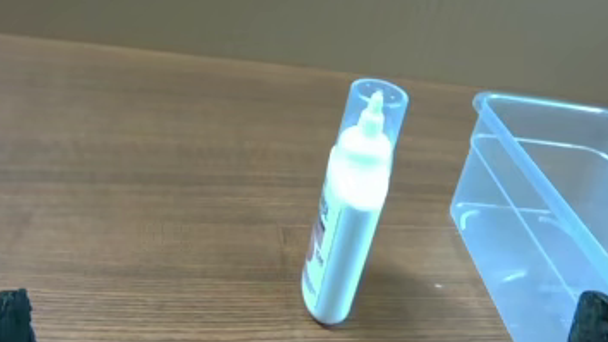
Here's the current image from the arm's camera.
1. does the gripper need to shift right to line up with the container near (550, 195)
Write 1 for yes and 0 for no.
1
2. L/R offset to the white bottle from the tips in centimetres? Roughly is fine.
Compared with the fingertips, the white bottle sits off to the side by 3 cm to the right.
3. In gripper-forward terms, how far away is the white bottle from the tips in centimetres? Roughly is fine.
Measured along the approach axis, the fingertips are short of the white bottle by 17 cm.
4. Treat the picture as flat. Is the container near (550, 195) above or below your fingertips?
The container near (550, 195) appears above the fingertips in the picture.
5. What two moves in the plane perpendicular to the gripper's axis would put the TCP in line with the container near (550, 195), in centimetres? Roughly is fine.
The sideways and vertical offset from the gripper's axis to the container near (550, 195) is 13 cm to the right and 9 cm down.
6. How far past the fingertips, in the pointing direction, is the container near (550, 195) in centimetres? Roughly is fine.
The remaining forward travel before the fingers are even with the container near (550, 195) is 18 cm.
